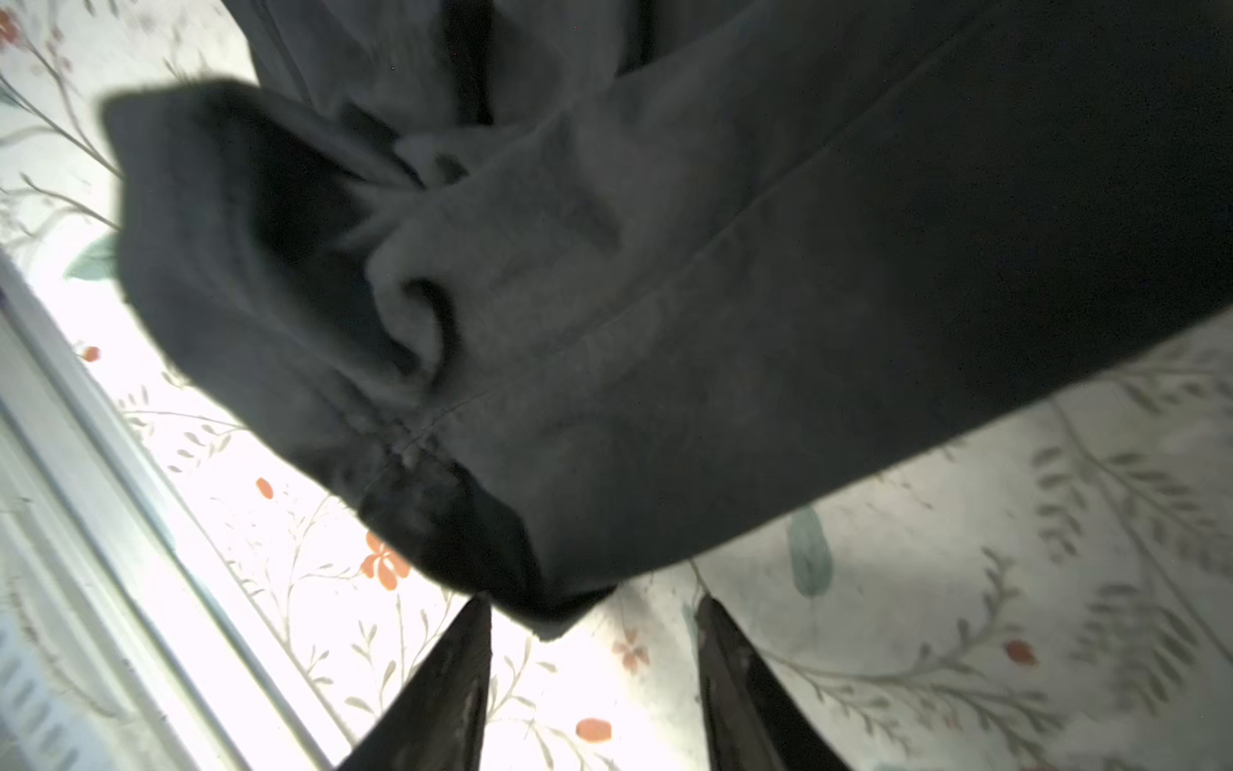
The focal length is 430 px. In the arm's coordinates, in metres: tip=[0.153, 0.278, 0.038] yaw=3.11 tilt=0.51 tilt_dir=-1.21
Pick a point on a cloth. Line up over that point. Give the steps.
Cloth: pixel (593, 274)
Where the gripper would land: (609, 574)
Error right in the image ~ 0.000 m
Error up in the image ~ 0.072 m
Image right, in the arm's axes = (cos(yaw), sin(yaw)) = (cos(3.11), sin(3.11)) = (-1.000, 0.032)
Image up, in the arm's axes = (-sin(yaw), cos(yaw)) = (-0.032, -1.000)
Move = error right * image right + error up * image up = 0.000 * (-1.000, 0.032) + 0.072 * (-0.032, -1.000) = (-0.002, -0.072) m
New position = tip + move = (0.153, 0.278) + (-0.002, -0.072) = (0.151, 0.206) m
Length of the move = sqrt((-0.002)**2 + (-0.072)**2) = 0.072 m
Lined up to begin with (within 0.02 m)? 0.072 >= 0.02, so no
